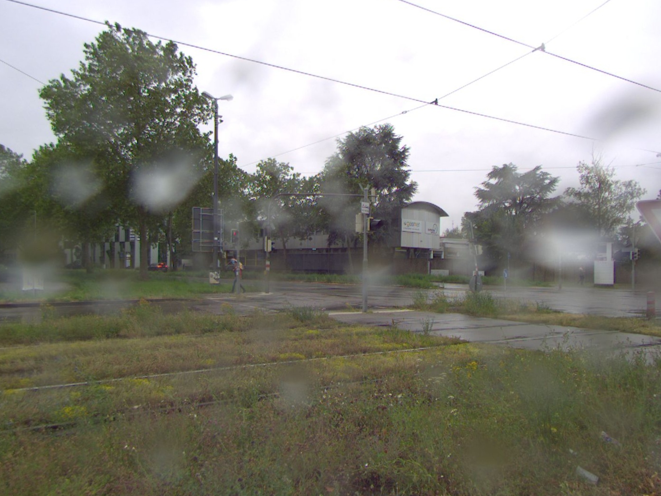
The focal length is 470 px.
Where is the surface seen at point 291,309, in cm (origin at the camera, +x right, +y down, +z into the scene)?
(-98, 149, 1163)

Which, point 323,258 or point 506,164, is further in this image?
point 506,164

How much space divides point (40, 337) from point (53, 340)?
0.78 metres

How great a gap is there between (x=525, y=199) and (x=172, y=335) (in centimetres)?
7611

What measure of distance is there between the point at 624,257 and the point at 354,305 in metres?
10.6

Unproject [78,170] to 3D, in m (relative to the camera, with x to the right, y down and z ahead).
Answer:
(-17.59, -5.21, 32.04)

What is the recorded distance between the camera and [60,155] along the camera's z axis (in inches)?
1422

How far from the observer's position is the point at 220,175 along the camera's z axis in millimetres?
38121

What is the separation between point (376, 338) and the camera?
8814 mm

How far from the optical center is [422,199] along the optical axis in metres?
63.5

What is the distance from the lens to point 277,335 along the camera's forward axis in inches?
358

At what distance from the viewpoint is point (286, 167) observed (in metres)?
58.3

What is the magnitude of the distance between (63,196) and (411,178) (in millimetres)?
39761

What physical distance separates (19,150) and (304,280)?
165ft

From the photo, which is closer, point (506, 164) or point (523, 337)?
point (523, 337)

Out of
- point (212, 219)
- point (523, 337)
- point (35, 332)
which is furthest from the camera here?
point (212, 219)

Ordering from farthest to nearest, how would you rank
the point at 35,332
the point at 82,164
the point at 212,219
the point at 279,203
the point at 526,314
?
the point at 279,203 → the point at 82,164 → the point at 212,219 → the point at 526,314 → the point at 35,332

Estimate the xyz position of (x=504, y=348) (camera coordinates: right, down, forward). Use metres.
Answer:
(2.89, 1.61, 7.96)

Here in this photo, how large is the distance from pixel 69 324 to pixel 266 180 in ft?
159

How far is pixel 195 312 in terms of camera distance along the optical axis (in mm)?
10553

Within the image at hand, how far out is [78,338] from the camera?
8.12m

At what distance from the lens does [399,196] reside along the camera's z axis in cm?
5659
